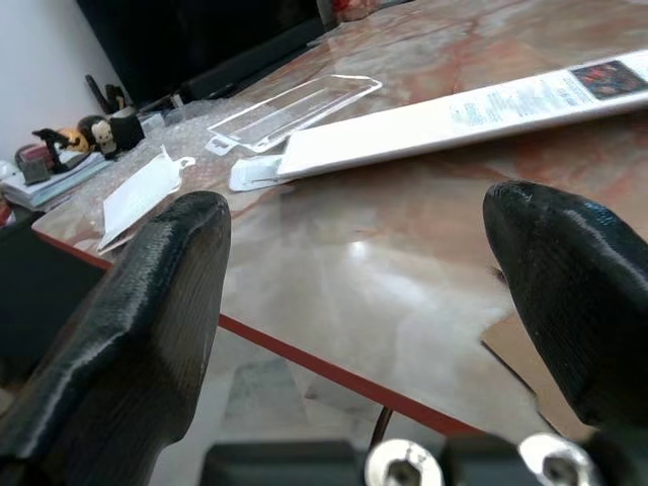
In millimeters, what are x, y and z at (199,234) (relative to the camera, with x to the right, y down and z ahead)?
(-22, -1, 75)

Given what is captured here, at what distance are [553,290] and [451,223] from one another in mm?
158

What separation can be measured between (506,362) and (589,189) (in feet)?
0.39

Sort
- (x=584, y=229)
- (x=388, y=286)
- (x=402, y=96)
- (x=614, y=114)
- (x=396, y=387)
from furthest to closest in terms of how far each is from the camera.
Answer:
(x=402, y=96)
(x=614, y=114)
(x=388, y=286)
(x=396, y=387)
(x=584, y=229)

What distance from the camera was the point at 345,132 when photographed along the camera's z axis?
0.31m

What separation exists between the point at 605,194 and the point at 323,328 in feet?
0.51

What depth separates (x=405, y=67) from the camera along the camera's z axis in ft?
1.60

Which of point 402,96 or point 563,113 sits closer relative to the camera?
point 563,113

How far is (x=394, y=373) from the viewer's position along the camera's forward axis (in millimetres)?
165

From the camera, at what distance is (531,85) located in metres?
0.27

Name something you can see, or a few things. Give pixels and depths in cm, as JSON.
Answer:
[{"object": "white box", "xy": [456, 115], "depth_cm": 27.3}]

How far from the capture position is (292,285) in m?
0.23

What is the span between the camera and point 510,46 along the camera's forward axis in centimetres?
43.6

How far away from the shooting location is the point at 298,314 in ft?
0.69

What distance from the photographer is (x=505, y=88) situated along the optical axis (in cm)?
28.0

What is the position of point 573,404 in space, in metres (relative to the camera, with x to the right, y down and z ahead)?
(0.044, 0.029, 0.071)

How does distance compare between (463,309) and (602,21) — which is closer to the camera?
(463,309)

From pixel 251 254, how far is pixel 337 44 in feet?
2.00
